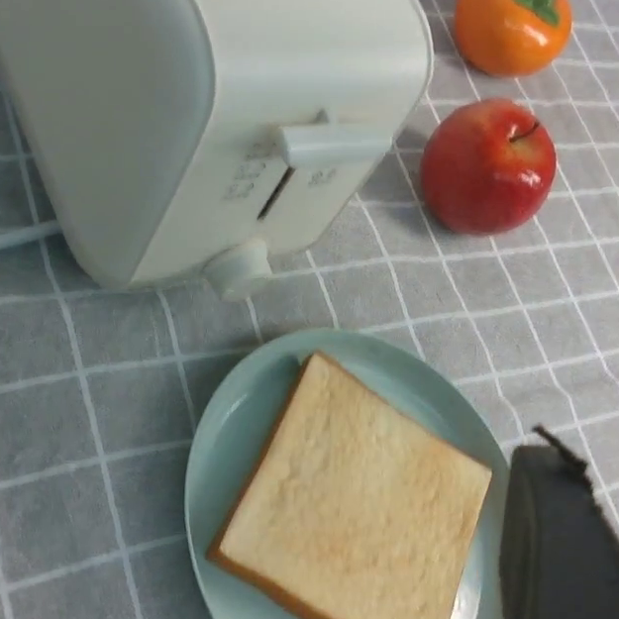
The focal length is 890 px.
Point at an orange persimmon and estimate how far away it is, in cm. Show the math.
Pixel: (511, 17)
Opposite edges: (455, 18), (571, 18)
Span in pixels = 571 − 455 = 116 px
Actual span ≈ 8.5 cm
Distance = focal length × actual span ÷ span in pixels = 890 × 8.5 ÷ 116 = 65.2 cm
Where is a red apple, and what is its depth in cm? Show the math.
Pixel: (489, 158)
Opposite edges: (421, 182), (555, 152)
Span in pixels = √((555 − 421)² + (182 − 152)²) = 137 px
Actual span ≈ 8.1 cm
Distance = focal length × actual span ÷ span in pixels = 890 × 8.1 ÷ 137 = 52.6 cm
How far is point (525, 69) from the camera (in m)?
0.645
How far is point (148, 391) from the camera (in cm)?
41.4
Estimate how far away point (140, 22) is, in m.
0.321
